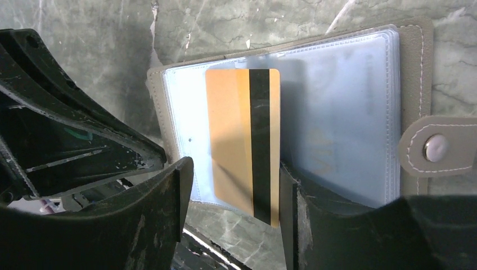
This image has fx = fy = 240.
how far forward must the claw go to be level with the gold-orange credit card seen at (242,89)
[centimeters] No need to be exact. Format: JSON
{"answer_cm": 2}

